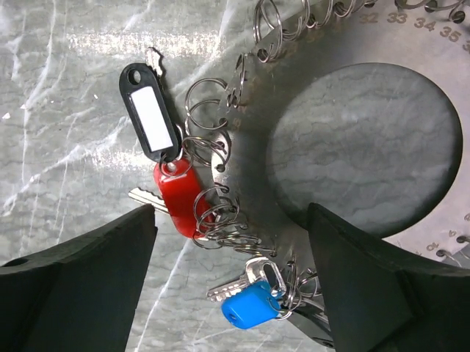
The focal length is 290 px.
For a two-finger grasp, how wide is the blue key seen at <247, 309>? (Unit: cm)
2.2

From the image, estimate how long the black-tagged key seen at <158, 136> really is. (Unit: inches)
1.9

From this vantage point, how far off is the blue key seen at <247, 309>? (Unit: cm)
16.3

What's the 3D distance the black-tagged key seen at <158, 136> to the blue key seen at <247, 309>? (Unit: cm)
10.7

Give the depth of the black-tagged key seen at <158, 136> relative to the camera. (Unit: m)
0.139

